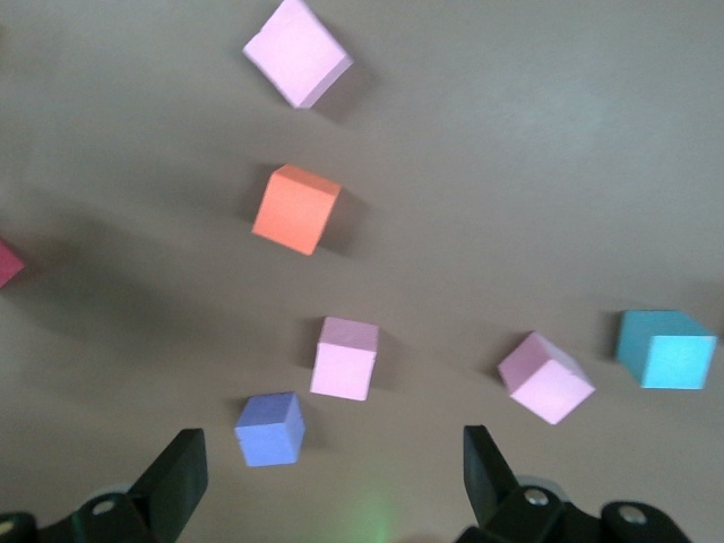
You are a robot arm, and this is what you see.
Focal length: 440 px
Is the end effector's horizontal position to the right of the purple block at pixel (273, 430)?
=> Yes
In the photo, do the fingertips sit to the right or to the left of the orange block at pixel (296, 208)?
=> Right
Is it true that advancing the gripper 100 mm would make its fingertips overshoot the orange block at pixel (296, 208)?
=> No
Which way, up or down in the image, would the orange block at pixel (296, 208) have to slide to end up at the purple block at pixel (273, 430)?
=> Down
